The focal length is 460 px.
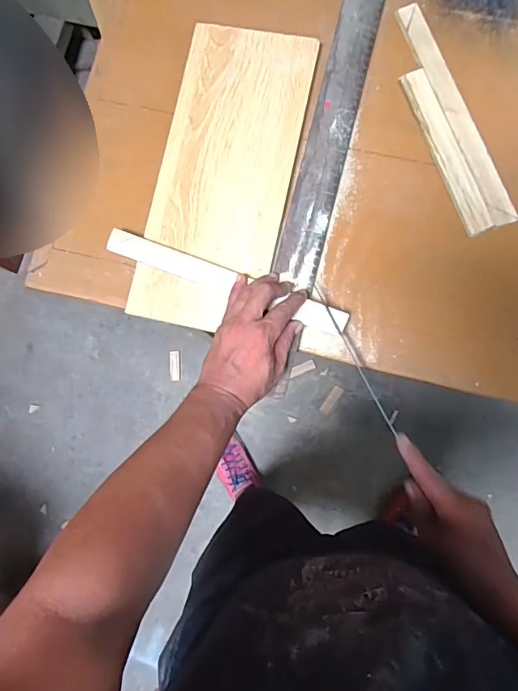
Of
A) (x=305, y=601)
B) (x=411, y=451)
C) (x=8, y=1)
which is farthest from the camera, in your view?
(x=8, y=1)

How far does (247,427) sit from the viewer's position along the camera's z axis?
1307 mm

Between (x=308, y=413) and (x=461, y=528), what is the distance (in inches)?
34.72

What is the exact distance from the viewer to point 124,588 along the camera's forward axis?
0.275m

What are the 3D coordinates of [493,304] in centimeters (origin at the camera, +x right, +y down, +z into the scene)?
(26.3, -4.6, 51.7)

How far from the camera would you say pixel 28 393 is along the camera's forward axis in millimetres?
1373

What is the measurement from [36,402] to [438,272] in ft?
4.051

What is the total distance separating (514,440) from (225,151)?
1.131m

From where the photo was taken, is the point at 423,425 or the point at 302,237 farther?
the point at 423,425

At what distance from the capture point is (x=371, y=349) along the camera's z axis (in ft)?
1.719

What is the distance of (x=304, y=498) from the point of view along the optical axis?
1.285 meters

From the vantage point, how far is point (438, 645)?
0.863 feet

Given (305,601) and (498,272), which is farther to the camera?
(498,272)

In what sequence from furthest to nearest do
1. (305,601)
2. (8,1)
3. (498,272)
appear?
(8,1) → (498,272) → (305,601)

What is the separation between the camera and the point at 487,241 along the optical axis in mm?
520

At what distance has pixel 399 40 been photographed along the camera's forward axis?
55.1 centimetres

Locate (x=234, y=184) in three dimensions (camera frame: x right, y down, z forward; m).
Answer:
(-0.030, -0.191, 0.548)

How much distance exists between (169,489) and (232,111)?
44.6 cm

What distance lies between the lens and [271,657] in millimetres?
254

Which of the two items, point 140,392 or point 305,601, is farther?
point 140,392

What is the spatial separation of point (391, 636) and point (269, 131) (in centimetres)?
51.3

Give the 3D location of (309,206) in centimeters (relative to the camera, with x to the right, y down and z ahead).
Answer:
(5.9, -16.0, 53.2)

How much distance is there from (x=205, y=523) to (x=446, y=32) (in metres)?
1.167
